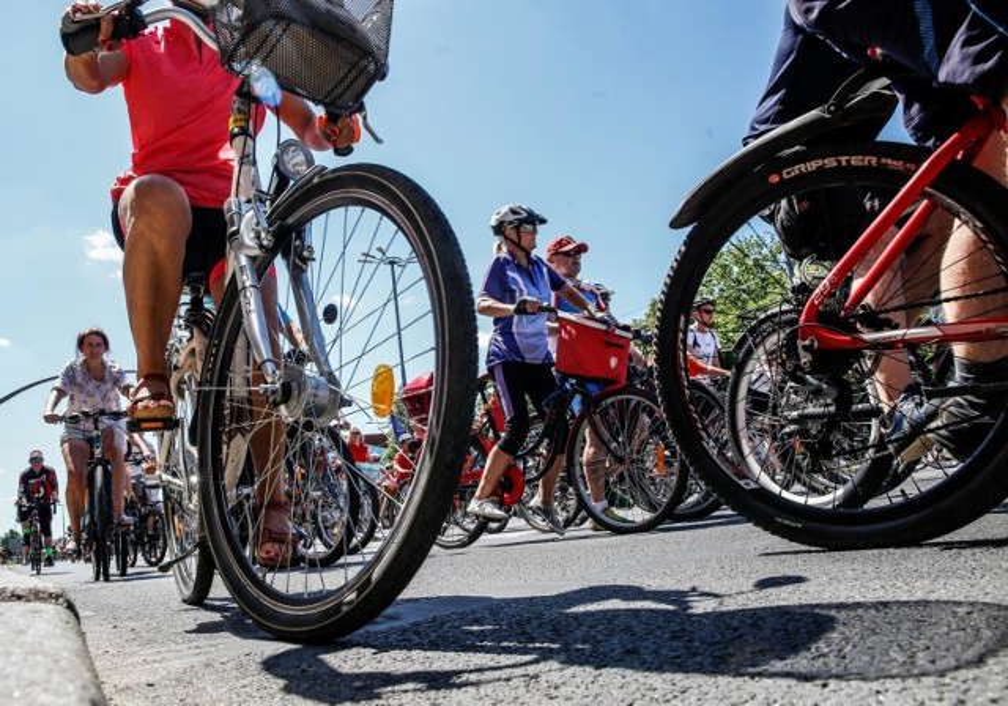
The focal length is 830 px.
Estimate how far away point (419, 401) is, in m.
1.941
